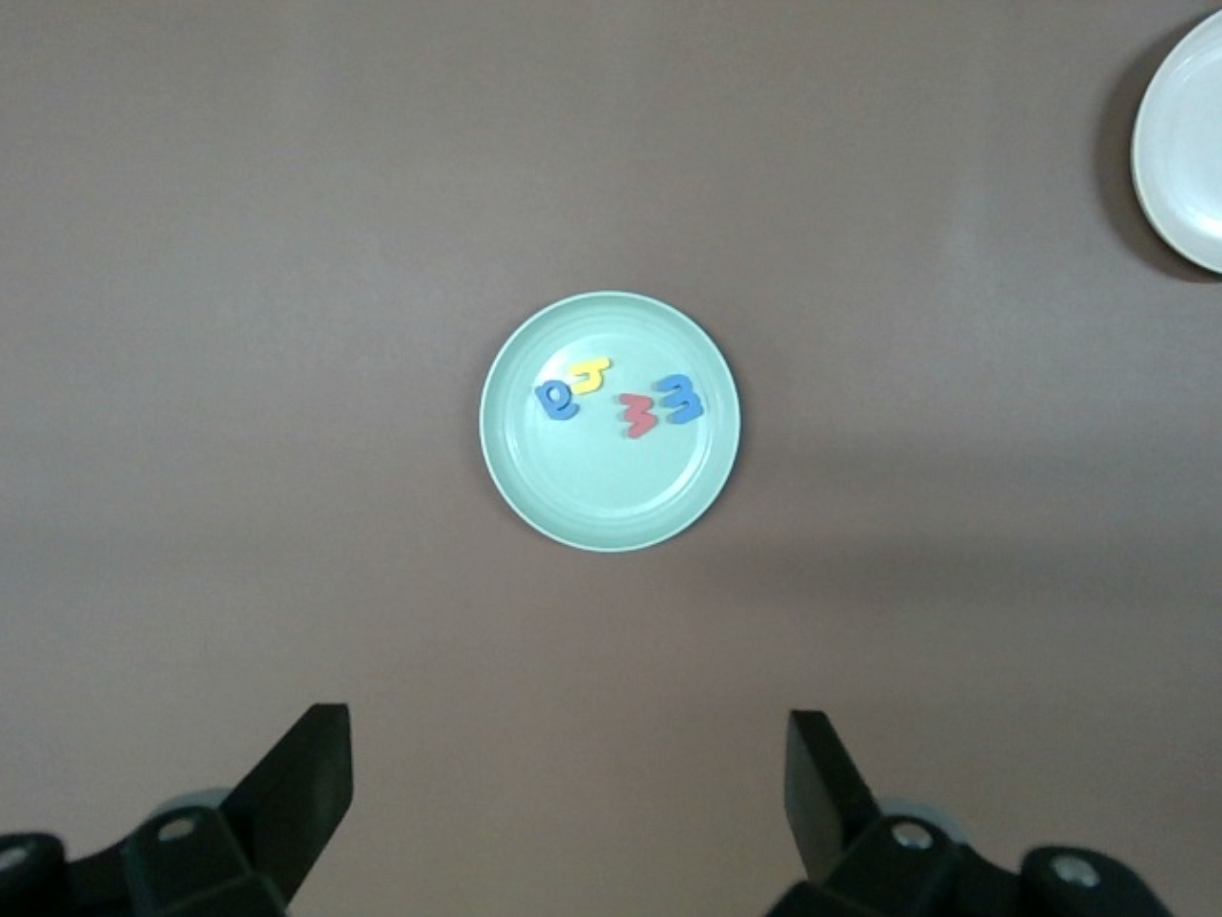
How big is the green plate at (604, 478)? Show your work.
True size ~ 20.0 cm
Edges: (480, 422), (739, 422)
Apparent size = 739 - 480 = 259 px
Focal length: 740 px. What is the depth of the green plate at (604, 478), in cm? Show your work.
Depth = focal length * true size / apparent size = 740 * 20.0 / 259 = 57.1 cm
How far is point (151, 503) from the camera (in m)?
0.605
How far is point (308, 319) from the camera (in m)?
0.586
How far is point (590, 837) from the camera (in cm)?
63.2
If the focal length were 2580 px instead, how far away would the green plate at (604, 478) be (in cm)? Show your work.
Depth = focal length * true size / apparent size = 2580 * 20.0 / 259 = 199.2 cm
